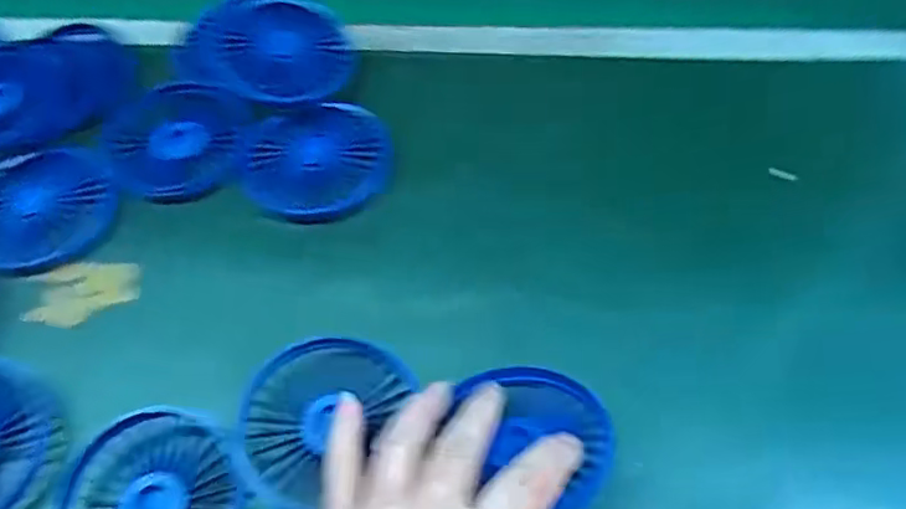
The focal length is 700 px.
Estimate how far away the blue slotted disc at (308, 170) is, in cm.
43.1
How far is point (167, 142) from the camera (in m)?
0.441
